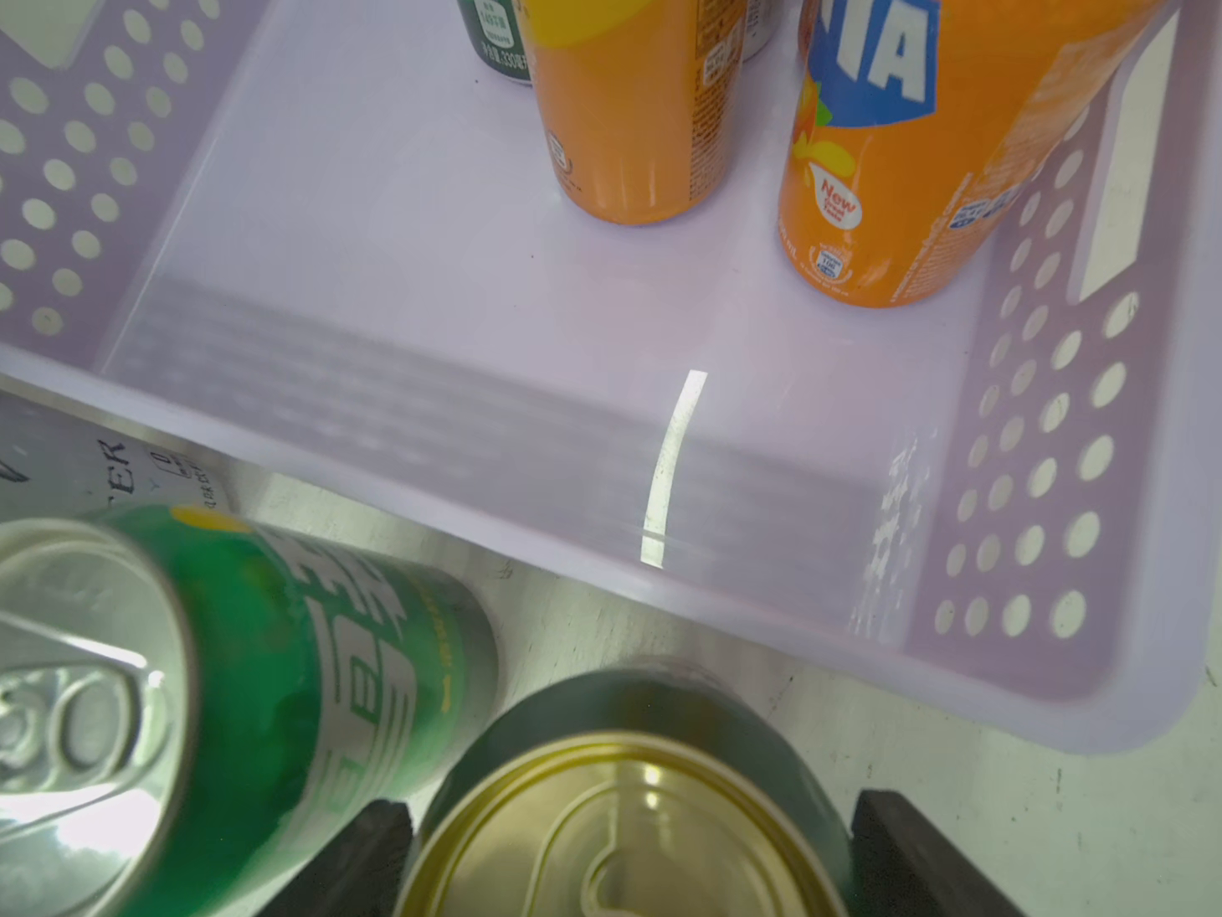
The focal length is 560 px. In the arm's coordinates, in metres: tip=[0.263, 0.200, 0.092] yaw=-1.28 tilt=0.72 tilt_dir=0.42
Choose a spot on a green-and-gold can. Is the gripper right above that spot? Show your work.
Green-and-gold can: pixel (618, 839)
Going straight down, the gripper lands at: (602, 815)
Offset right in the picture: about 0.005 m
Offset up in the picture: about 0.006 m (measured parallel to the ground, though from here the point appears below the landing spot)
Picture right, in the arm's axes = (cos(yaw), sin(yaw)) = (cos(-1.28), sin(-1.28)) = (0.287, -0.958)
Picture up, in the arm's axes = (-sin(yaw), cos(yaw)) = (0.958, 0.287)
Move = offset right * picture right + offset up * picture up = 0.005 * (0.287, -0.958) + 0.006 * (0.958, 0.287) = (0.007, -0.003) m
New position = tip + move = (0.263, 0.200) + (0.007, -0.003) = (0.270, 0.197) m
Distance to move = sqrt(0.007^2 + (-0.003)^2) = 0.008 m
Lined up (within 0.02 m)? 0.008 < 0.02, so yes
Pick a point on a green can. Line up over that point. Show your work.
Green can: pixel (117, 718)
Going straight down, the gripper lands at: (602, 815)
Offset right in the picture: about -0.061 m
Offset up in the picture: about 0.016 m
Picture right, in the arm's axes = (cos(yaw), sin(yaw)) = (cos(-1.28), sin(-1.28)) = (0.287, -0.958)
Picture up, in the arm's axes = (-sin(yaw), cos(yaw)) = (0.958, 0.287)
Move = offset right * picture right + offset up * picture up = -0.061 * (0.287, -0.958) + 0.016 * (0.958, 0.287) = (-0.002, 0.063) m
New position = tip + move = (0.263, 0.200) + (-0.002, 0.063) = (0.261, 0.263) m
Distance to move = sqrt((-0.002)^2 + 0.063^2) = 0.063 m
Already lined up (within 0.02 m)? 0.063 >= 0.02, so no
